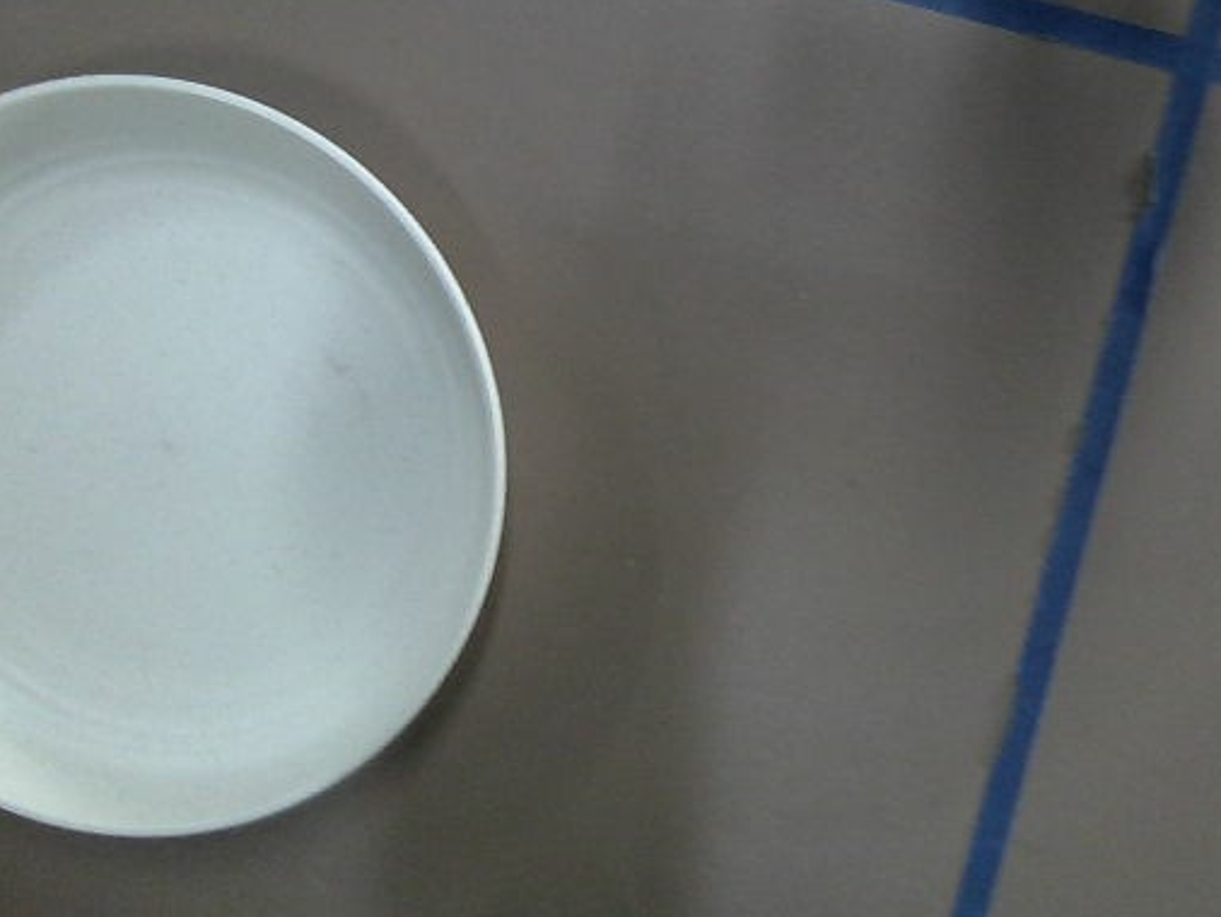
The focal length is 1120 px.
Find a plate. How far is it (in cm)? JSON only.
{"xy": [252, 457], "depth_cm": 30.8}
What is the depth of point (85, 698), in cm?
30.6
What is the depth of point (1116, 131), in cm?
29.8
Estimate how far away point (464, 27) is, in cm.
30.4
